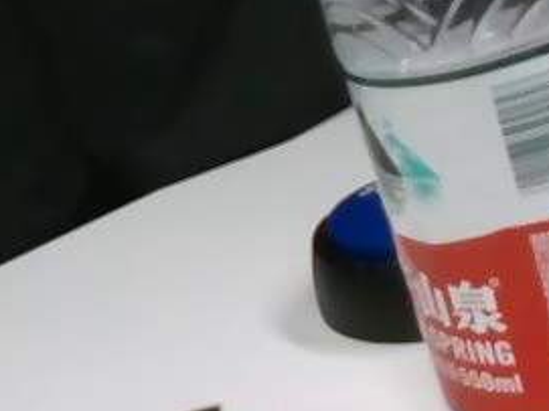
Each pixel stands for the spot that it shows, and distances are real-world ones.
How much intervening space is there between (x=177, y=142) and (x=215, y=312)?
18.1 cm

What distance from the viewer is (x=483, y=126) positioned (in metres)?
0.257

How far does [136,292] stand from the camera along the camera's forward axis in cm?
53.2

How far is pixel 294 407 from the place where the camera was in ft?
1.318

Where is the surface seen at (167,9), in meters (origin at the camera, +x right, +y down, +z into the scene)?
(-0.055, -0.102, 0.625)

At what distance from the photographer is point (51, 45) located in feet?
2.036

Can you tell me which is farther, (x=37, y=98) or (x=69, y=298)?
(x=37, y=98)

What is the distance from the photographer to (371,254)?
419 mm

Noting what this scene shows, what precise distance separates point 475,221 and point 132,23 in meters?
0.385

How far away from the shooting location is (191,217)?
59.7 centimetres

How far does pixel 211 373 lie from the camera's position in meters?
0.441

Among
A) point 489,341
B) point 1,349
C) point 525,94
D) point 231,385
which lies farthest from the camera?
point 1,349

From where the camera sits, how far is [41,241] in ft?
2.084

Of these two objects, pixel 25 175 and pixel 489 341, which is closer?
pixel 489 341

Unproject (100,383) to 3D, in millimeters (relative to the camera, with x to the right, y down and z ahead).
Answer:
(-66, 68, 460)

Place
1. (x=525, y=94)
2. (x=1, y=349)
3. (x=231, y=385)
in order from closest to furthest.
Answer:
(x=525, y=94) → (x=231, y=385) → (x=1, y=349)

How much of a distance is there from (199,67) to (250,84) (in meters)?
0.030

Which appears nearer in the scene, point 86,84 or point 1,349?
point 1,349

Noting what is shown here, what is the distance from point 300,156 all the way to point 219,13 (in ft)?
0.286

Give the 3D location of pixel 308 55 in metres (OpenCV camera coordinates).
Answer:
(0.019, -0.081, 0.661)

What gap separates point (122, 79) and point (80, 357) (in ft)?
0.634

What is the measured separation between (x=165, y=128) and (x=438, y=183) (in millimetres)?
391

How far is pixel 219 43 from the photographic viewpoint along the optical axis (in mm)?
641
